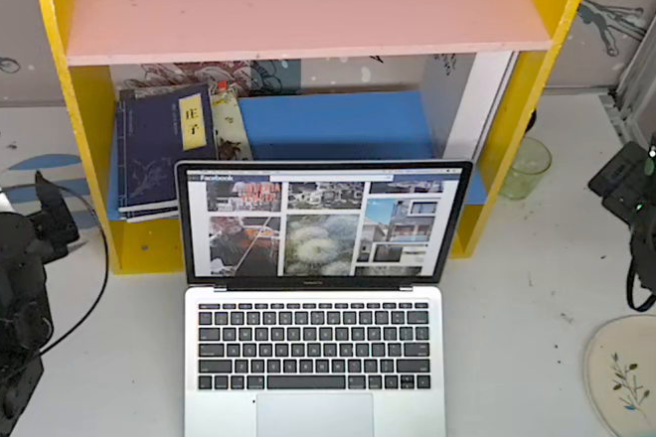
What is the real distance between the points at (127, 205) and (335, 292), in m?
0.276
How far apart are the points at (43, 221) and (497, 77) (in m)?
0.529
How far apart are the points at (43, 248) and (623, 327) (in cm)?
75.1
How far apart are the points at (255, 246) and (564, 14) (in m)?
0.397
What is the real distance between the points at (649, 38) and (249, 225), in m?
0.809
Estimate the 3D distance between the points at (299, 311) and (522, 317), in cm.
33.8
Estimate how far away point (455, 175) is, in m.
0.736
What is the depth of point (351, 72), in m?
1.258
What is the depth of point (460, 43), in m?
0.725
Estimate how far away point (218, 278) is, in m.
0.849
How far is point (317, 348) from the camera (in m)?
0.854
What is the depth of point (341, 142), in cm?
98.4
